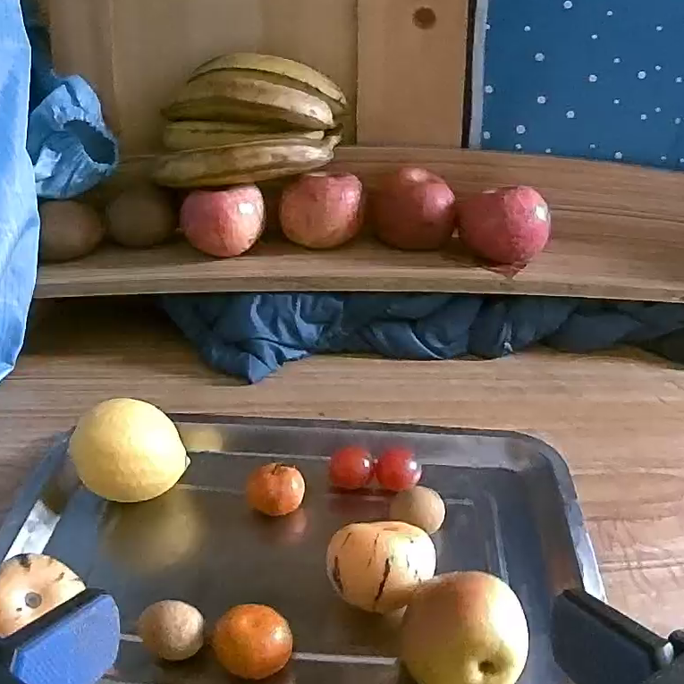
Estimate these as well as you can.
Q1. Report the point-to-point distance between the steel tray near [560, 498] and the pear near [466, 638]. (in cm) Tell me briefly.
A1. It comes to 14.6 cm.

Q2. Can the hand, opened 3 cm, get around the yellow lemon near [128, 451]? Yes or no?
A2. No

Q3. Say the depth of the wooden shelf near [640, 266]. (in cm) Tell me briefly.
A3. The wooden shelf near [640, 266] sits about 49.8 cm away.

